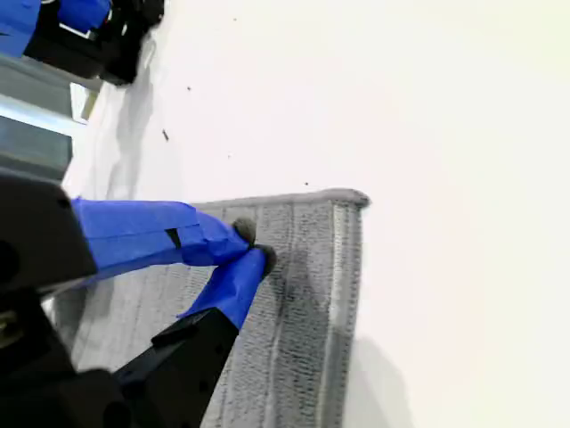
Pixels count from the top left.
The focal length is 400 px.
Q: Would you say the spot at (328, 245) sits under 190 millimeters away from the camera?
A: Yes.
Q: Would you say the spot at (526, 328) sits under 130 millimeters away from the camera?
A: Yes.
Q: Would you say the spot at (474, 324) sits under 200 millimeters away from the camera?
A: Yes.
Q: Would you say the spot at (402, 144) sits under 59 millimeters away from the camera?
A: No.
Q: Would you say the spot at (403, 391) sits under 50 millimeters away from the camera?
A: No.
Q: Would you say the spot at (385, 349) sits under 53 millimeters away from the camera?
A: No.
